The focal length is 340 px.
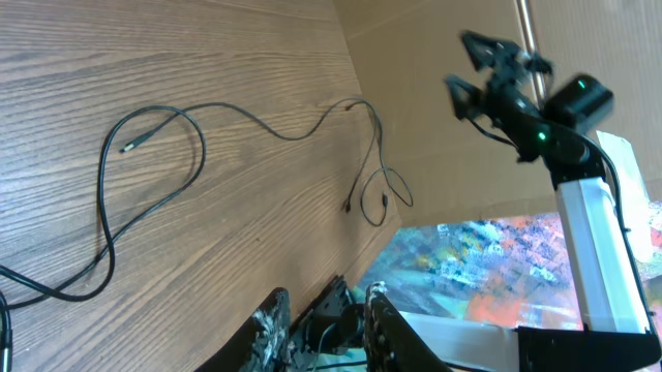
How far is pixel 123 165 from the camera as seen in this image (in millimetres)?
414

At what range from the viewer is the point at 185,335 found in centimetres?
44.1

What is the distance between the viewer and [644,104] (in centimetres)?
69.4

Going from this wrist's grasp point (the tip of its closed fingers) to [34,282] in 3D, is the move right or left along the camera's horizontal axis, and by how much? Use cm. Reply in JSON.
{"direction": "left", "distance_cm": 29.1}

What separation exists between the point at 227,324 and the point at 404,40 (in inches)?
31.20

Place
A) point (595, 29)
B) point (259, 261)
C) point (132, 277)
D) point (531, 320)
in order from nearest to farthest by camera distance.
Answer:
point (132, 277)
point (259, 261)
point (595, 29)
point (531, 320)

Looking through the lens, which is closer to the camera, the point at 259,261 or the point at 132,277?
the point at 132,277

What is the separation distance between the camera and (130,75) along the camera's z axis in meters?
0.440

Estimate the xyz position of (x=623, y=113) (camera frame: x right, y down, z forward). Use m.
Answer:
(0.626, -0.158, 0.715)

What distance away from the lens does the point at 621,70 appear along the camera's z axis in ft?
2.280

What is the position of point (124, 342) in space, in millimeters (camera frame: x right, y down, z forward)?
(-238, 179, 382)

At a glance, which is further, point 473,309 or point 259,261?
point 473,309

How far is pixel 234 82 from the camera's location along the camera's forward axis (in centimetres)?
58.9

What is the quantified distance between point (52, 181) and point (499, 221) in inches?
38.08

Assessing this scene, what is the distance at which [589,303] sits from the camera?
384 millimetres

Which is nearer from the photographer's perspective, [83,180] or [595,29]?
[83,180]

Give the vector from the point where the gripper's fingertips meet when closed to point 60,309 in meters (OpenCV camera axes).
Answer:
(-0.277, 0.093, 0.245)

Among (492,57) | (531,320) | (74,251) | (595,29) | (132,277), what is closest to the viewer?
(74,251)

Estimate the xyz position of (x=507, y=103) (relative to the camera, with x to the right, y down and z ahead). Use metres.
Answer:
(0.264, -0.124, 0.504)

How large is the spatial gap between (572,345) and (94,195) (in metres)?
0.562

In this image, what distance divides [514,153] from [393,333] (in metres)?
0.905

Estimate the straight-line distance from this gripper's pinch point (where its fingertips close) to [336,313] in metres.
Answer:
0.624

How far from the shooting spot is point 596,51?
70.4 cm

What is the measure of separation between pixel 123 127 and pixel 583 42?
88.1 centimetres

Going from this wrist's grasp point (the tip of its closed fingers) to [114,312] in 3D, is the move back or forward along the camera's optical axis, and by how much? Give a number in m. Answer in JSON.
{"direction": "forward", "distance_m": 0.283}

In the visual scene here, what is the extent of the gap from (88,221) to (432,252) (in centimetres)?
92.8

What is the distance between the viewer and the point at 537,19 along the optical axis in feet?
2.412
